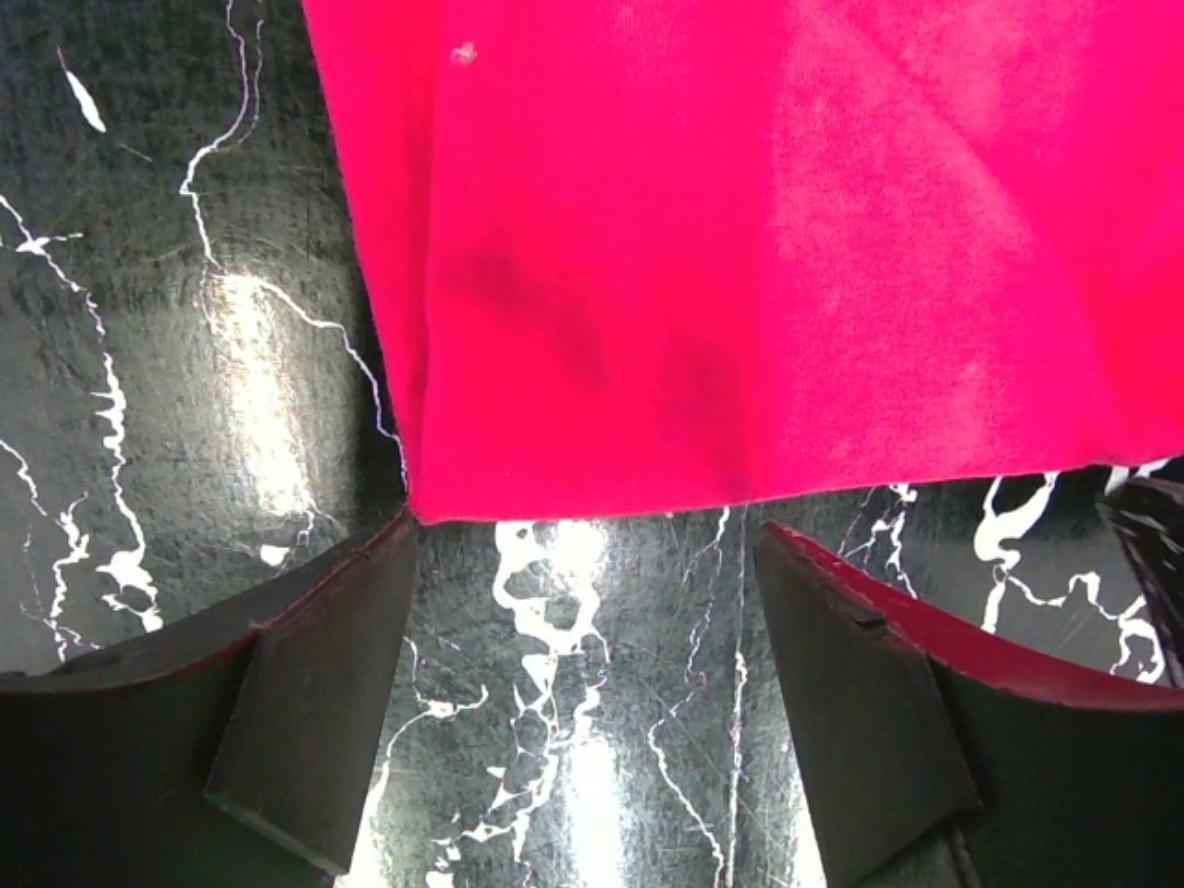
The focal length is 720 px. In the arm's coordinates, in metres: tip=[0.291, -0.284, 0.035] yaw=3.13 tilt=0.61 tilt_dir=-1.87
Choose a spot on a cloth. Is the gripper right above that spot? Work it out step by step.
Cloth: at (700, 254)
Where the gripper would land: (573, 518)
Offset right in the picture ≈ 0.026 m
Offset up in the picture ≈ 0.058 m
Picture right, in the arm's axes = (cos(yaw), sin(yaw)) = (cos(3.13), sin(3.13)) = (-1.000, 0.012)
Picture up, in the arm's axes = (-sin(yaw), cos(yaw)) = (-0.012, -1.000)
Move = offset right × picture right + offset up × picture up = 0.026 × (-1.000, 0.012) + 0.058 × (-0.012, -1.000) = (-0.027, -0.058) m
Target = tip + move = (0.291, -0.284) + (-0.027, -0.058) = (0.264, -0.342) m
Length of the move = √((-0.027)² + (-0.058)²) = 0.064 m
Lined up (within 0.02 m)? 0.064 ≥ 0.02, so no
